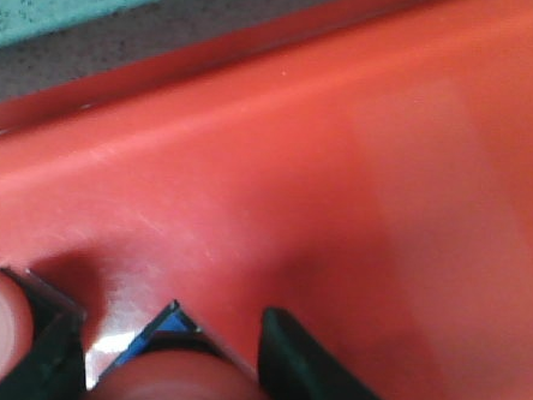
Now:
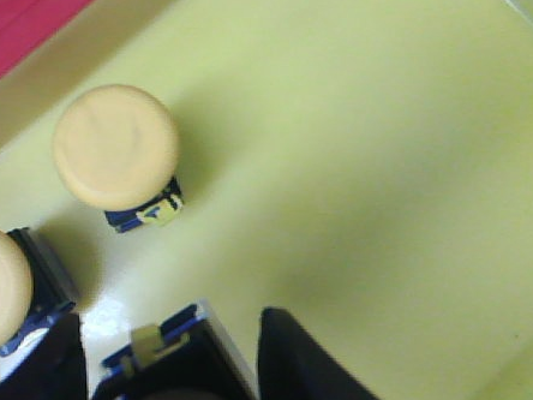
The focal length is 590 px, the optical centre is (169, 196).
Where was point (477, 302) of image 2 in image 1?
out of view
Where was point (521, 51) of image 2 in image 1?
out of view
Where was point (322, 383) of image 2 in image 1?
on the gripper
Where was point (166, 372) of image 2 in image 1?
moved
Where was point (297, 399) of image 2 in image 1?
on the gripper
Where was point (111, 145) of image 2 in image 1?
out of view
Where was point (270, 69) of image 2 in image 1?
out of view
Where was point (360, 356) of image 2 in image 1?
out of view
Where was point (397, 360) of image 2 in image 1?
out of view
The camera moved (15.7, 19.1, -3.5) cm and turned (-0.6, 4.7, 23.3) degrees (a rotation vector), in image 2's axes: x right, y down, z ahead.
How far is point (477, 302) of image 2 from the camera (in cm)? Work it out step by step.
Match in image 1: out of view, so can't triangulate
Depth ≈ 23.9 cm
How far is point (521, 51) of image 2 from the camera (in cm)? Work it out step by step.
Match in image 1: out of view, so can't triangulate
Depth ≈ 25.2 cm
